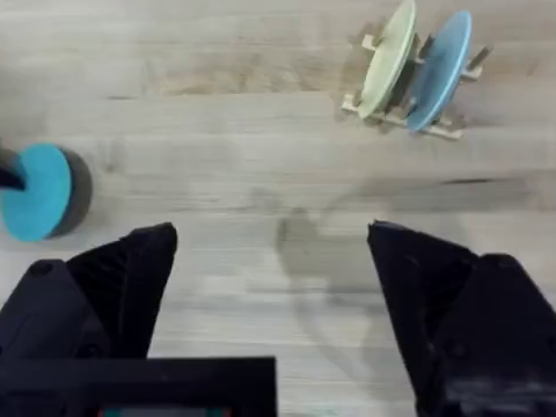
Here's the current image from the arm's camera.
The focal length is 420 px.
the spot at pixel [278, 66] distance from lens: 19 inches
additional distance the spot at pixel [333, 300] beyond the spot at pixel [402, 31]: 4 inches
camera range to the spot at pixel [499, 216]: 18 inches
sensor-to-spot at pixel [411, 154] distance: 18 inches
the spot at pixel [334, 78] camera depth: 19 inches
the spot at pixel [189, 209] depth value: 19 inches
